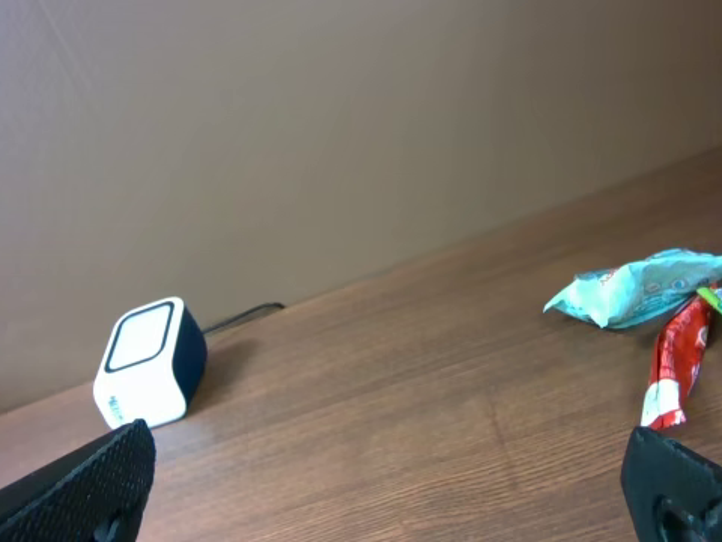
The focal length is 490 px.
In this image, how far are the gripper's fingertips from the red packet near <682, 341>? (Unit: inches) roughly 12.4 inches
In this image, how far are the gripper's fingertips from the teal packet near <621, 295>? (Unit: inches) roughly 12.4 inches
